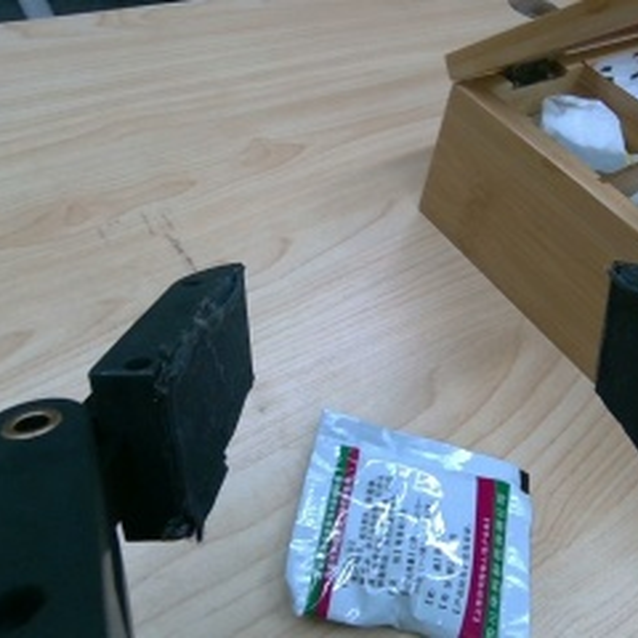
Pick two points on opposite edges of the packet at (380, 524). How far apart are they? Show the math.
Actual size: about 7.8 cm
Edges: (299, 510), (526, 551)
Size in pixels = sqrt((526 - 299)^2 + (551 - 510)^2) = 231 px
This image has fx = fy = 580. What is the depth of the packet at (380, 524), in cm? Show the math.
Distance = focal length * actual size / size in pixels = 580 * 7.8 / 231 = 19.6 cm
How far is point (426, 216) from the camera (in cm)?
30.3
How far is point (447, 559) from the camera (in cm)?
18.4
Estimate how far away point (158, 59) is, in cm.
35.3
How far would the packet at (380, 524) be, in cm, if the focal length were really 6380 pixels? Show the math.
Distance = focal length * actual size / size in pixels = 6380 * 7.8 / 231 = 215.4 cm
